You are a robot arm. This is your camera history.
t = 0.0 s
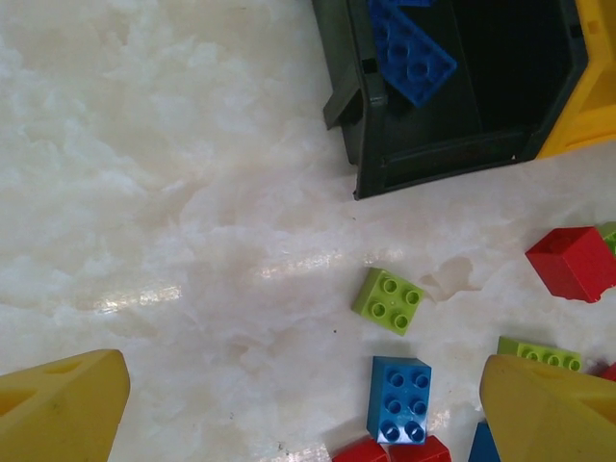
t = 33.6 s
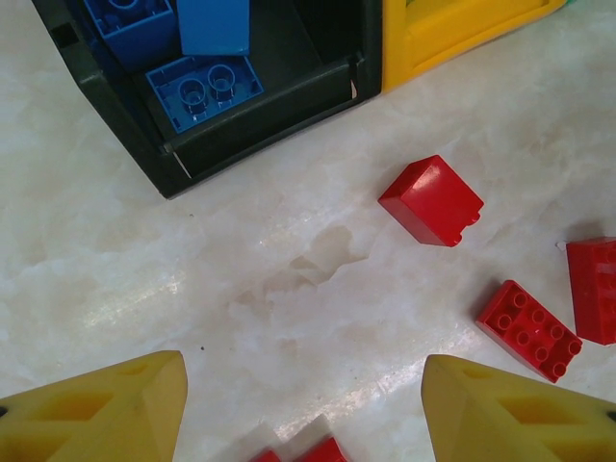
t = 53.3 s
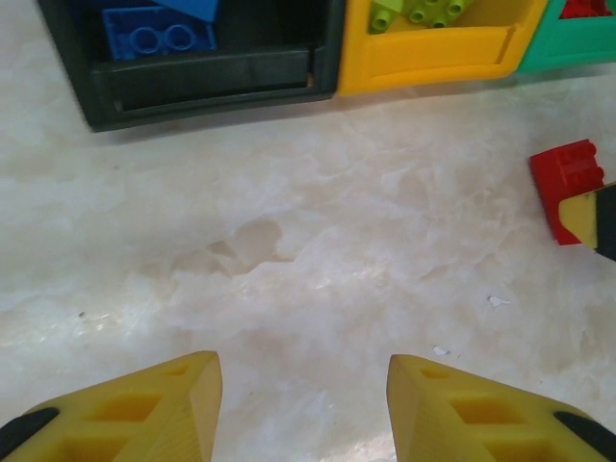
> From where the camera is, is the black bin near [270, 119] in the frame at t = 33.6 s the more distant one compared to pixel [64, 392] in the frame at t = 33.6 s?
yep
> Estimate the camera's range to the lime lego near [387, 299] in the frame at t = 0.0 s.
around 0.231 metres
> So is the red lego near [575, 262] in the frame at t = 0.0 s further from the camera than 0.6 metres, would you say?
nope
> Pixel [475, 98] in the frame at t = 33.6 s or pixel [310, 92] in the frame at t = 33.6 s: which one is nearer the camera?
pixel [310, 92] in the frame at t = 33.6 s
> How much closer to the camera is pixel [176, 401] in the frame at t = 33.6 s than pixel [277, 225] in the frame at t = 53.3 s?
0.122 metres
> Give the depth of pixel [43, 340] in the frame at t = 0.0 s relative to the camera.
around 0.217 metres
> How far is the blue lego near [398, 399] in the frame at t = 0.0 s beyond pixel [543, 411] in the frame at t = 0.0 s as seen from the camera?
around 0.158 metres
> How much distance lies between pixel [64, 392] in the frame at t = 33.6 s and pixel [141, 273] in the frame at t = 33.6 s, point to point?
around 0.141 metres
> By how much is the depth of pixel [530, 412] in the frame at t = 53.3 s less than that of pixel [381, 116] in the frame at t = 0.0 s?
0.114 metres
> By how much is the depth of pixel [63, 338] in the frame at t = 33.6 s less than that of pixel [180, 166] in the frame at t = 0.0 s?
0.034 metres
